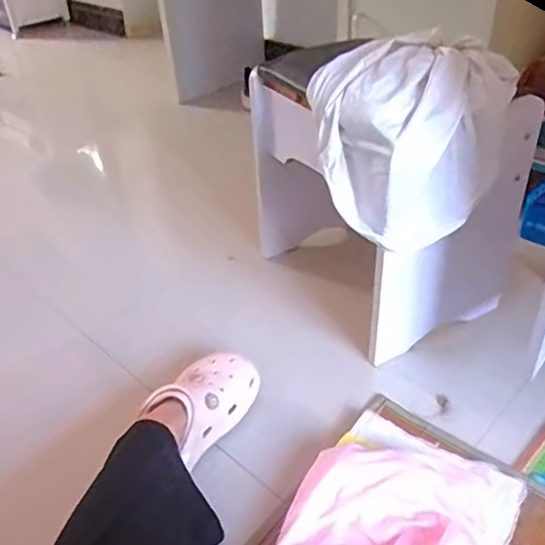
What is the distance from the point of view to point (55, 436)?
1.003 m

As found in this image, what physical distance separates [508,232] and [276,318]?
1.714ft

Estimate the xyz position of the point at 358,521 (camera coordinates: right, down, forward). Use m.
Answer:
(0.096, 0.276, 0.639)

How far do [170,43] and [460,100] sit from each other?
1.196m

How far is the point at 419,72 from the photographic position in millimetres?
693

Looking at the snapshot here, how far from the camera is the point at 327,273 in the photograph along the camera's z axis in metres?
1.164

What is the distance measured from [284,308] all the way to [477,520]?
628 millimetres

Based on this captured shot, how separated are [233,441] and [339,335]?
1.020ft

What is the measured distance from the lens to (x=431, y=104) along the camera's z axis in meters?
0.679

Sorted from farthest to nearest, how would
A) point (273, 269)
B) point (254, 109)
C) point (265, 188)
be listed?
point (273, 269) > point (265, 188) > point (254, 109)

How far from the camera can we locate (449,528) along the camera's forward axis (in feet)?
1.994

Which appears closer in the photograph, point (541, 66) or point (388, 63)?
point (388, 63)

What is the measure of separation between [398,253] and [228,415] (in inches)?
12.38

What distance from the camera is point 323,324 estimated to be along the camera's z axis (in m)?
1.189

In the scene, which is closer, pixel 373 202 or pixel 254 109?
pixel 373 202

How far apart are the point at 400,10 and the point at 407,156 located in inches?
22.79

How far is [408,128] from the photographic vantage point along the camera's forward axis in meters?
0.671

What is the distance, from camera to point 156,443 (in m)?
0.666

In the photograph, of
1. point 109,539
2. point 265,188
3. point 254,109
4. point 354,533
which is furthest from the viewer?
point 265,188

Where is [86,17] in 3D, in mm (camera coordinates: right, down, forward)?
(-770, -1057, 2378)

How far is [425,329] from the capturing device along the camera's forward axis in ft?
2.930

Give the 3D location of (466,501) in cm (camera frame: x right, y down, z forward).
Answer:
(22.1, 26.1, 65.5)

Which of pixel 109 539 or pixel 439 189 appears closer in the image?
pixel 109 539
